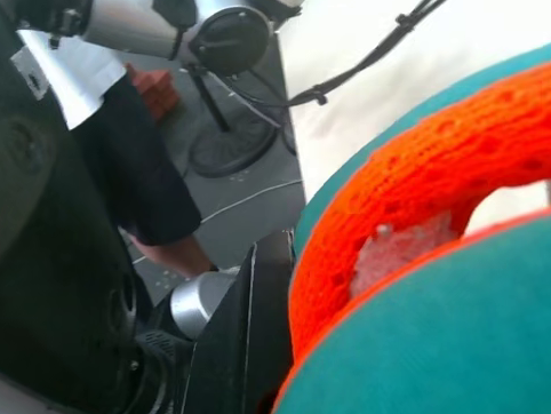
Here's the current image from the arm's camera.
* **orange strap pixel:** (460, 181)
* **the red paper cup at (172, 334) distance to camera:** not in frame
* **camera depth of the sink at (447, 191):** sink not visible
